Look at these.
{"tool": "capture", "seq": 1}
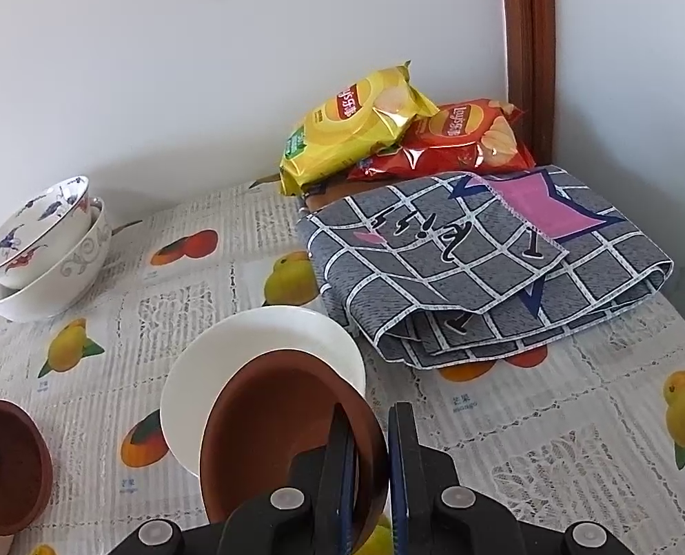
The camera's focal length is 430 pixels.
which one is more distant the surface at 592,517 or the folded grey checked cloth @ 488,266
the folded grey checked cloth @ 488,266
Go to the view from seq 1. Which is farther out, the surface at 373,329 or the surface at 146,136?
the surface at 146,136
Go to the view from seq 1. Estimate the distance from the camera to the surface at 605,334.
272 mm
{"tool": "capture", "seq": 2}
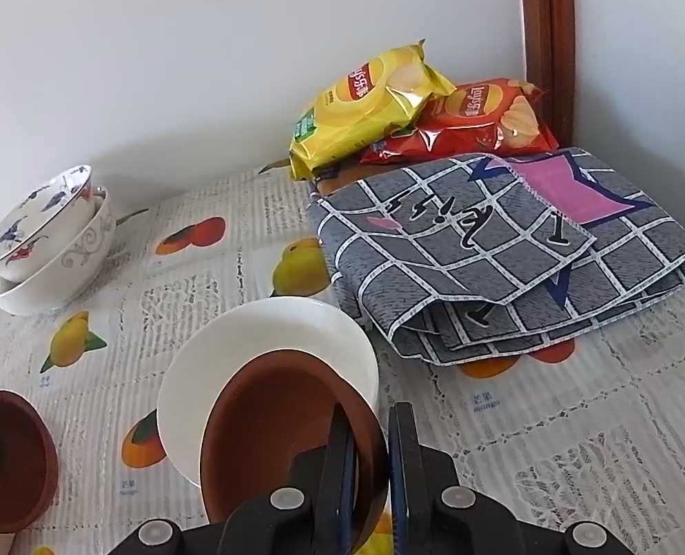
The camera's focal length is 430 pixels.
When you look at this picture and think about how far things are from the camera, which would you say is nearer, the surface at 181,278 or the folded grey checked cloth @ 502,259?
the folded grey checked cloth @ 502,259
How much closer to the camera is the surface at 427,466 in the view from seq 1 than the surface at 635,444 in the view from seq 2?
101 mm
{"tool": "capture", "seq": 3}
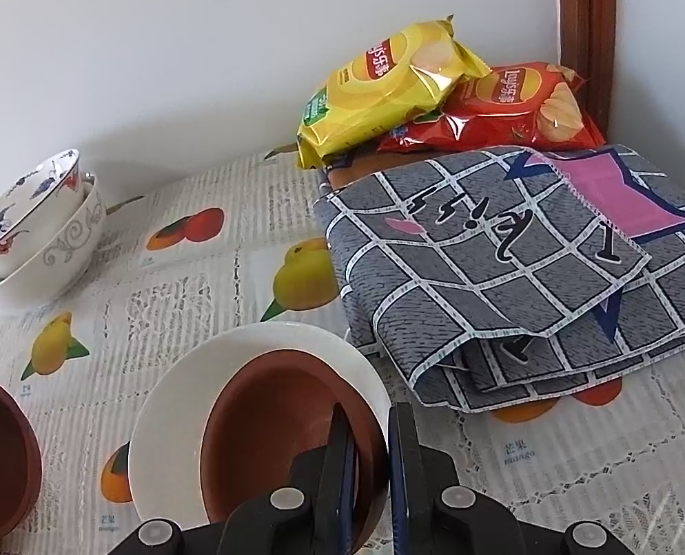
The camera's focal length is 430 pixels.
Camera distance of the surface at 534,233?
251 mm
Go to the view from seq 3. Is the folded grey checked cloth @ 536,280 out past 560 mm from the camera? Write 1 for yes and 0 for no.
0
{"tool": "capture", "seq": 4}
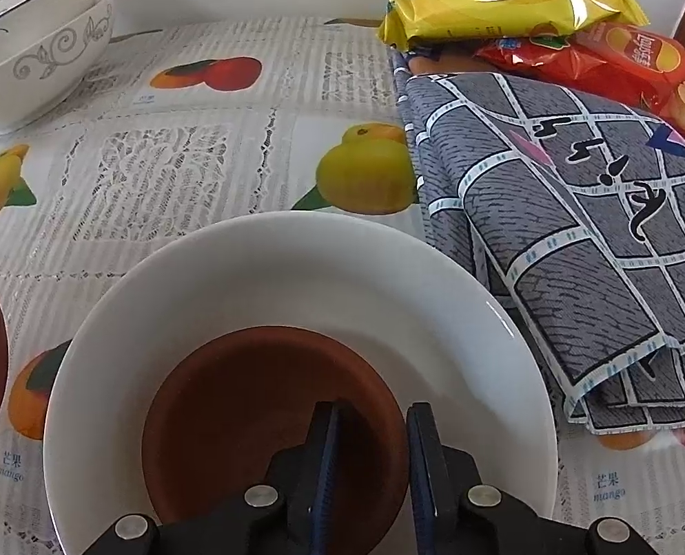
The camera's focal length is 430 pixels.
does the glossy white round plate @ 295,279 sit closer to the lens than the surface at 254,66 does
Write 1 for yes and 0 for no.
1
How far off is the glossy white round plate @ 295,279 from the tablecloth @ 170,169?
137 mm
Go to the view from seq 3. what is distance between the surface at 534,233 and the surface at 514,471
149 mm
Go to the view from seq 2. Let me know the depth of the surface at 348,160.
459 mm
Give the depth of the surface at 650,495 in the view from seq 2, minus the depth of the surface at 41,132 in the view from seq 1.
-279 mm
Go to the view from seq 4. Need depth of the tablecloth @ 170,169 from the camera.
213 mm
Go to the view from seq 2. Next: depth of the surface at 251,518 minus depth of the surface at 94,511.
-159 mm
